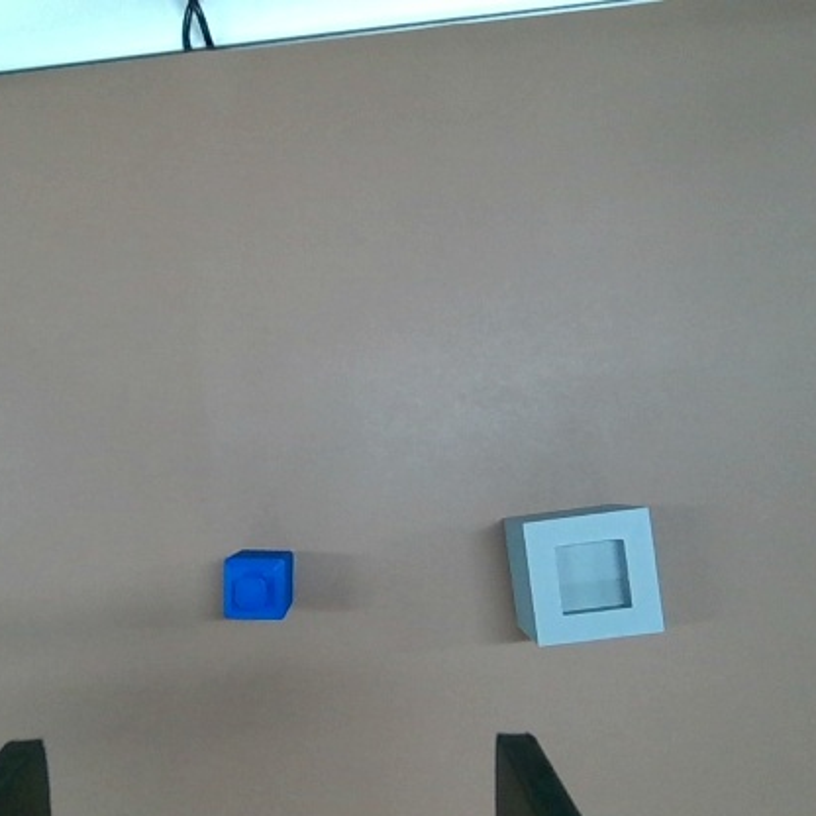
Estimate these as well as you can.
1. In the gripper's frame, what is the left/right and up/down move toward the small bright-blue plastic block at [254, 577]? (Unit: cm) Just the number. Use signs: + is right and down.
(-4.6, 7.7)
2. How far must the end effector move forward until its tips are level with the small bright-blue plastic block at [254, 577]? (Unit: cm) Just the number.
40.1
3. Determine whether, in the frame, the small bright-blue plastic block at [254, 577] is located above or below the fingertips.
above
